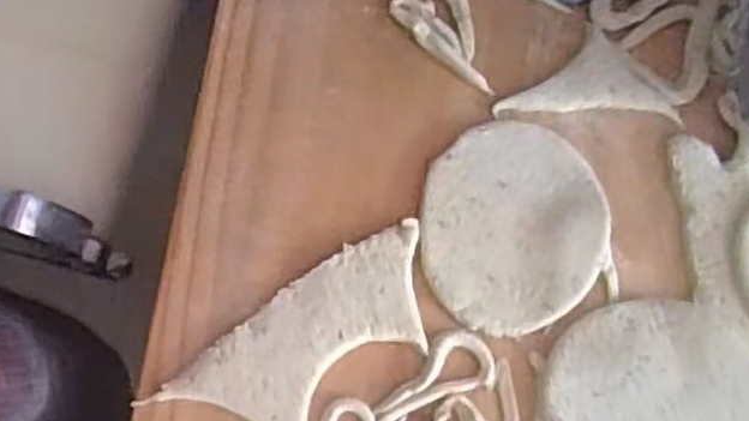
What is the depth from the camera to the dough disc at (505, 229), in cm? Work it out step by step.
Edge pixels: (513, 120), (513, 337)
True span across the view ~ 11.6 cm
Apparent span = 337 - 120 = 217 px
Focal length ~ 910 px
Distance = focal length * true span / apparent span = 910 * 11.6 / 217 = 48.6 cm
